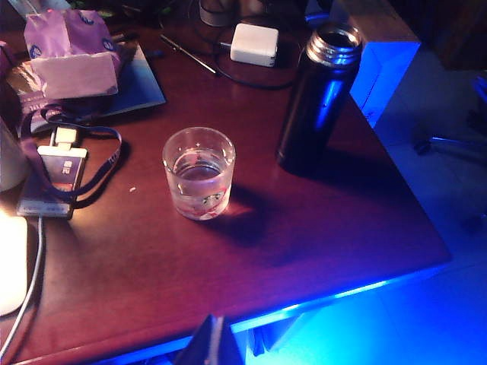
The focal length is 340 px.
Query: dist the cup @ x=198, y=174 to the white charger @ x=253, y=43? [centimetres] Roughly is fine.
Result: 29 centimetres
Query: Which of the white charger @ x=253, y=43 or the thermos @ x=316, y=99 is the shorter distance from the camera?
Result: the thermos
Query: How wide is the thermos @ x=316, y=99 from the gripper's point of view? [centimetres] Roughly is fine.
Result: 6 centimetres
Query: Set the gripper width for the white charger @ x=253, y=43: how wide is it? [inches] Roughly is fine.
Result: 3 inches
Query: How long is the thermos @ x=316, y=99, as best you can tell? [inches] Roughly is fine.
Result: 8 inches
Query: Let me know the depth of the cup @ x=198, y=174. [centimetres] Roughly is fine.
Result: 43 centimetres
